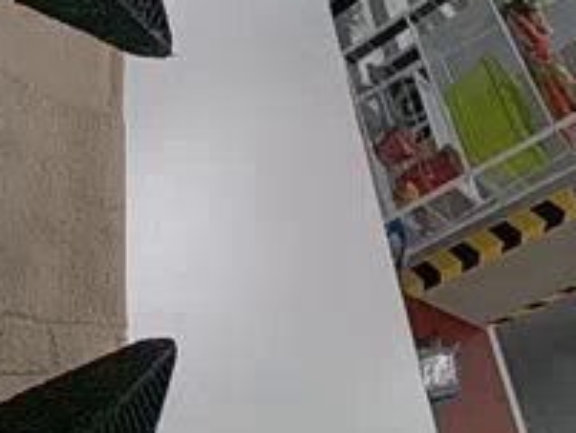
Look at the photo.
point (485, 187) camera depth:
73.0 inches
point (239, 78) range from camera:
23.4 inches
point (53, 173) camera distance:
14.4 inches
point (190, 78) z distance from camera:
20.9 inches
